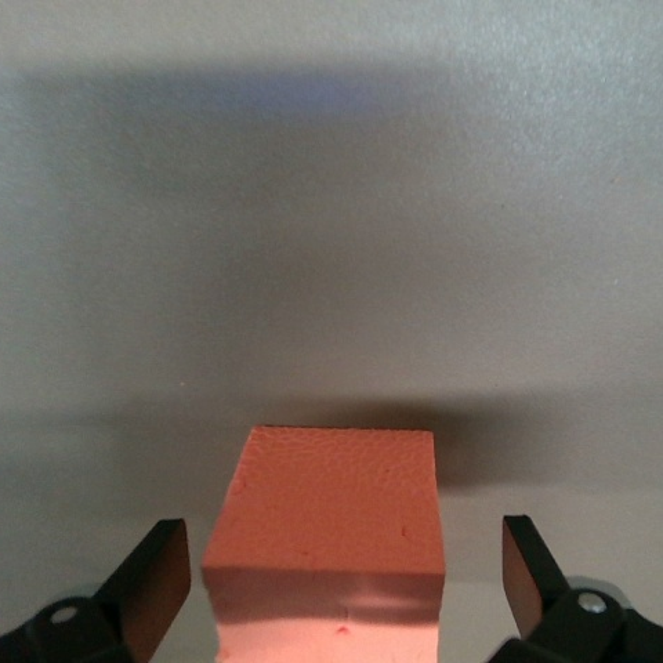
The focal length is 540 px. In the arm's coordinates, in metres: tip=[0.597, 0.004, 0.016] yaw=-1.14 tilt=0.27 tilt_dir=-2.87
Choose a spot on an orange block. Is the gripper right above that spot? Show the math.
Orange block: pixel (325, 567)
Going straight down, the gripper lands at: (346, 528)
Error right in the picture ≈ -0.001 m
Error up in the picture ≈ 0.019 m (measured parallel to the ground, though from here the point appears below the landing spot)
Picture right, in the arm's axes = (cos(yaw), sin(yaw)) = (cos(-1.14), sin(-1.14)) = (0.418, -0.909)
Picture up, in the arm's axes = (-sin(yaw), cos(yaw)) = (0.909, 0.418)
Move = error right × picture right + error up × picture up = -0.001 × (0.418, -0.909) + 0.019 × (0.909, 0.418) = (0.017, 0.009) m
Goal = tip + move = (0.597, 0.004) + (0.017, 0.009) = (0.614, 0.013) m
Length of the move = √(0.017² + 0.009²) = 0.019 m
Lined up (within 0.02 m)? 0.019 < 0.02, so yes
